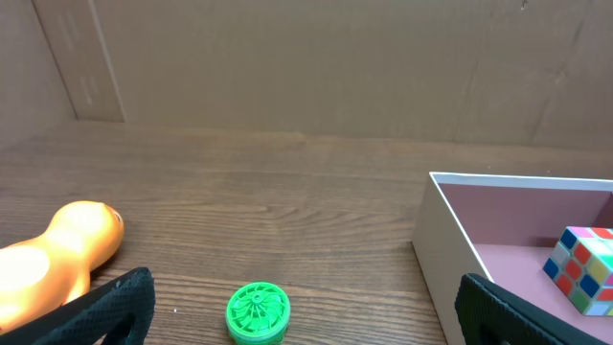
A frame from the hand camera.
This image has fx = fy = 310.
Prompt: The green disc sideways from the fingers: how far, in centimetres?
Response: For the fingers to line up with the green disc, the hand should shift 4 centimeters left.

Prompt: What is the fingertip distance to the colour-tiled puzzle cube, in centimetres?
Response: The gap between the jaw tips and the colour-tiled puzzle cube is about 31 centimeters.

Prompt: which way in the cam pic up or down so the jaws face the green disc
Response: Judging by the wrist camera, the tool tip reaches alignment with the green disc by moving down.

